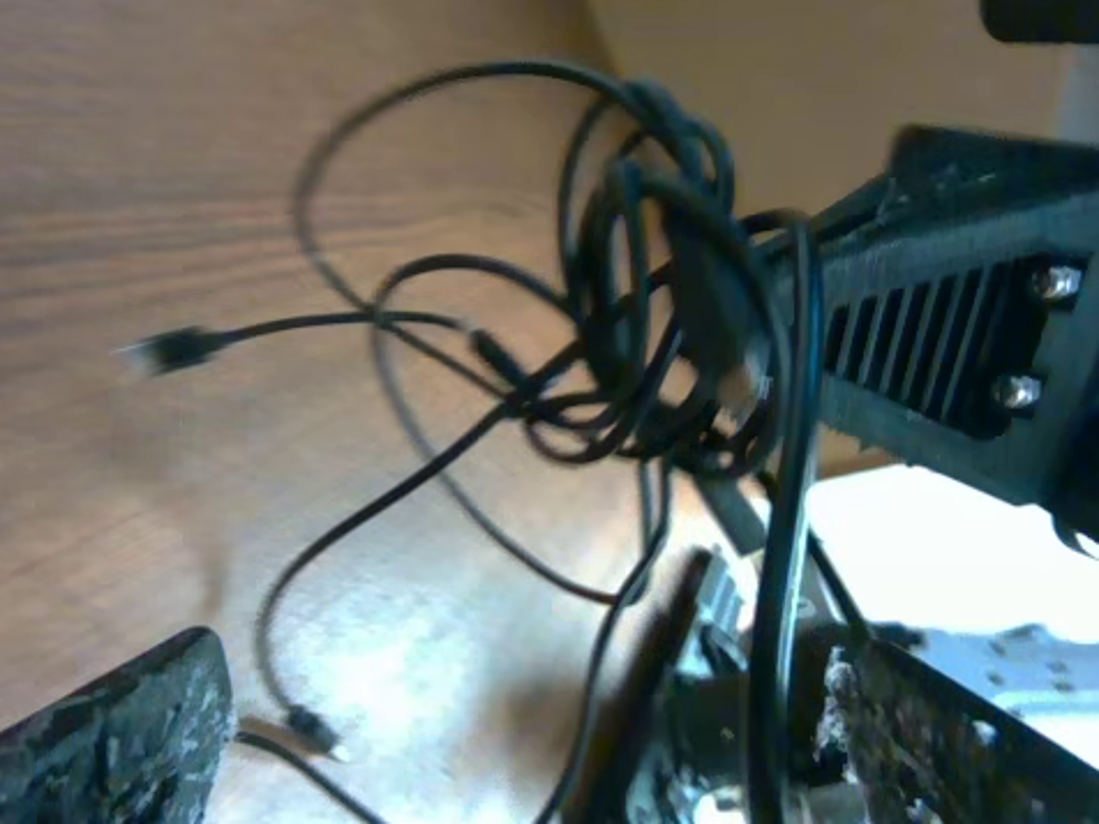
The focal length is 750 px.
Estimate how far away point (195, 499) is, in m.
0.271
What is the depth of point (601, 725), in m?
0.448
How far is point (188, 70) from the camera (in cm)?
32.8
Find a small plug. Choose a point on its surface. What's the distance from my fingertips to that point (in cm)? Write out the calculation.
Where the fingertips would meet: pixel (546, 675), depth ≈ 9.5 cm
Small plug: pixel (178, 349), depth ≈ 28.3 cm
Forward = object depth − fingertip depth = 28.3 − 9.5 = 18.8 cm
Right of the fingertips ≈ -14.1 cm
Down from the fingertips ≈ -5.7 cm
Total distance = √(forward² + right² + down²) = √(18.8² + (-14.1)² + (-5.7)²) = 24.2 cm
